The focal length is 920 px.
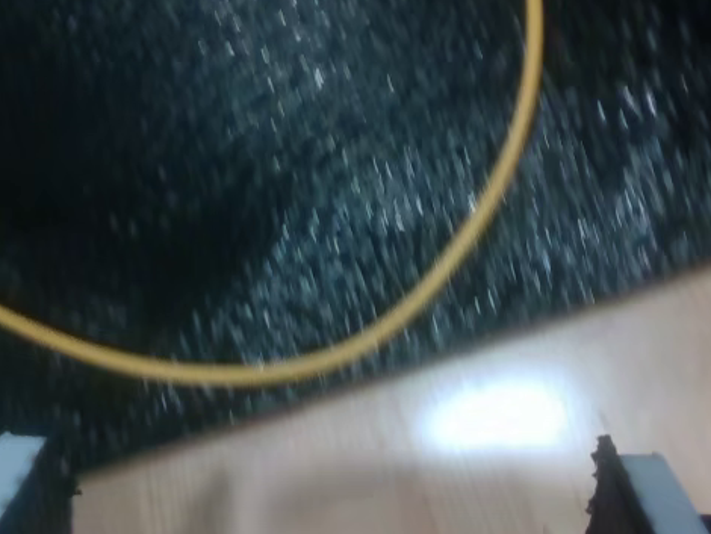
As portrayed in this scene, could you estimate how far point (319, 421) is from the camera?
372 millimetres

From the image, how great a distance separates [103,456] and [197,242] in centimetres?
9.4

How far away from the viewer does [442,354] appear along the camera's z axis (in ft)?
1.222

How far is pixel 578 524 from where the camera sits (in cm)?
36.1

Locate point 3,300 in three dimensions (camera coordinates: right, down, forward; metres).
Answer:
(-0.147, 0.014, 0.385)

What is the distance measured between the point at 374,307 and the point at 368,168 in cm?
5.8

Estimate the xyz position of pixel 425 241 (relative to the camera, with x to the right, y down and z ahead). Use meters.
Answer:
(0.029, -0.011, 0.377)

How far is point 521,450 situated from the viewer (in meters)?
0.367

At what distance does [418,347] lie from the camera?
0.372 metres

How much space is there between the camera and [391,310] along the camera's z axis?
1.227ft

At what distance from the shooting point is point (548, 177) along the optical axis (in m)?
0.377

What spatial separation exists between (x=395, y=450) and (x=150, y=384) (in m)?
0.103

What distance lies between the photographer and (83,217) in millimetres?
389

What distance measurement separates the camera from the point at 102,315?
0.382 m

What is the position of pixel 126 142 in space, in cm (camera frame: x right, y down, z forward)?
(-9.8, -5.3, 39.3)

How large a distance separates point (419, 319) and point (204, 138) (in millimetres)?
119

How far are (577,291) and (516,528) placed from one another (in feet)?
0.312

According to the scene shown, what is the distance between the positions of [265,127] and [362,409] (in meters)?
0.124
